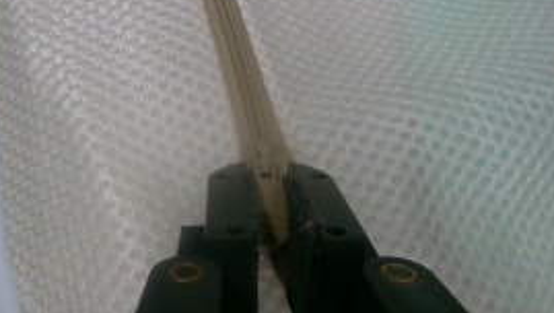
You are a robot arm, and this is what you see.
In camera coordinates, the zipper tape at (239, 68) has a depth of thirteen centimetres.
Of the two, the spot at pixel (198, 79) and the spot at pixel (458, 11), the one nearest the camera is the spot at pixel (198, 79).
The range from the camera to the spot at pixel (38, 56) is twelve centimetres.
Along the camera's viewing axis, the spot at pixel (431, 44) is fifteen centimetres out.
The spot at pixel (458, 11) and the zipper tape at (239, 68) sit about eight centimetres from each other.
From where the picture was taken, the spot at pixel (13, 285) is about twelve centimetres away.
From the lens, the spot at pixel (520, 223) is about twelve centimetres away.
The camera is separated from the spot at pixel (66, 13) by thirteen centimetres.
